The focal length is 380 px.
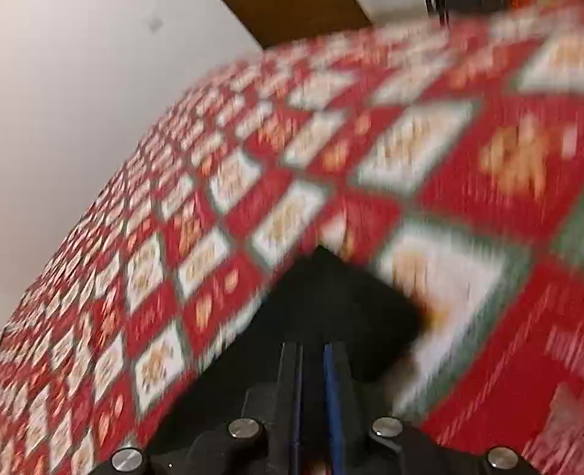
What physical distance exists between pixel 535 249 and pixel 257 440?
0.131 m

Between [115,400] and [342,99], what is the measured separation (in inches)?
18.30

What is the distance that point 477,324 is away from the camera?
135 mm

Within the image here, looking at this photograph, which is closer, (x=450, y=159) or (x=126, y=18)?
(x=450, y=159)

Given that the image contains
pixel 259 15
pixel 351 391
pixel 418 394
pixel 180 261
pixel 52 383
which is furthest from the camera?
pixel 259 15

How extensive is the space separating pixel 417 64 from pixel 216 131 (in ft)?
1.594

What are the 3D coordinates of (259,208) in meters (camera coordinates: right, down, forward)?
(-0.037, -0.033, 0.429)

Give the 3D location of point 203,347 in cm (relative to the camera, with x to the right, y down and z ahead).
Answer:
(-8.0, 9.7, 32.2)

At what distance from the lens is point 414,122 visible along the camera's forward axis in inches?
11.29

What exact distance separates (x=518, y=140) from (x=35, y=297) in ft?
4.708

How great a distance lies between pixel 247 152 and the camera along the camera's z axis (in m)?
0.581

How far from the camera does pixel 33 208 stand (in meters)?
1.895

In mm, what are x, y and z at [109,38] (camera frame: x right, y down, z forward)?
(-1133, -1233, 1904)

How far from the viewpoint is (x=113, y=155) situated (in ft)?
6.816

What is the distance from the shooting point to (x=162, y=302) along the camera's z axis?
44.2 cm

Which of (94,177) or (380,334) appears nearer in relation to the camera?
(380,334)

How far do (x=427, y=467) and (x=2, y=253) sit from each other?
253.3 cm

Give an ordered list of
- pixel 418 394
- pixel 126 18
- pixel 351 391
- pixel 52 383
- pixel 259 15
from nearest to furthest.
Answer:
pixel 351 391
pixel 418 394
pixel 52 383
pixel 126 18
pixel 259 15

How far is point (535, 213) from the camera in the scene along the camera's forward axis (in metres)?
0.143

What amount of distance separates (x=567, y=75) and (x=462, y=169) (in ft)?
0.321

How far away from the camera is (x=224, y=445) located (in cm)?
6.8

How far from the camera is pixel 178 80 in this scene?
2.167m

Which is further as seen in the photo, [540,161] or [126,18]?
[126,18]
